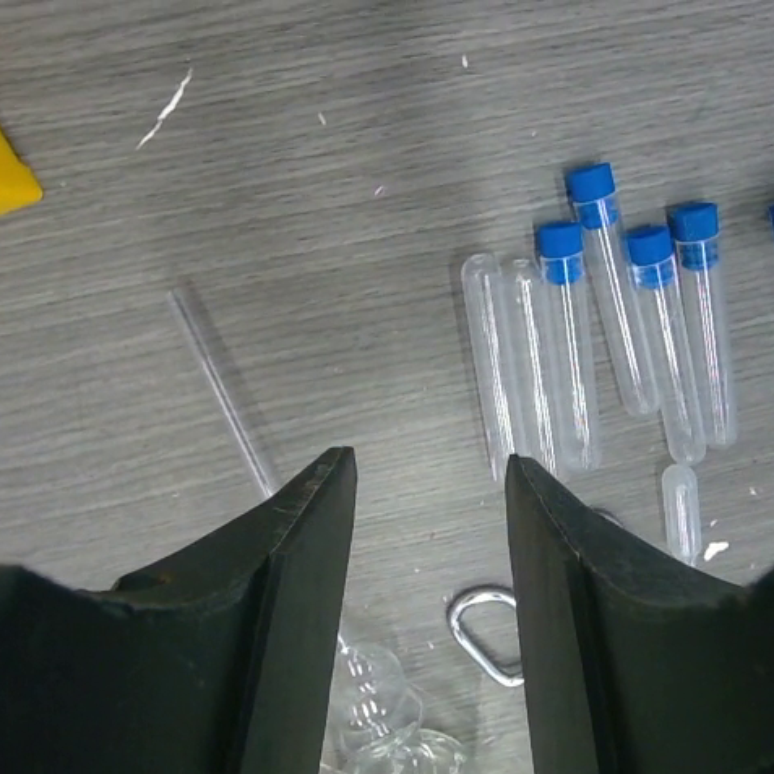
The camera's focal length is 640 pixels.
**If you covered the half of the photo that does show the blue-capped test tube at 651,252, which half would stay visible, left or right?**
left

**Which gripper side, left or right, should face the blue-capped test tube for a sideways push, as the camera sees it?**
right

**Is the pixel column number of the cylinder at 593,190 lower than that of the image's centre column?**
no

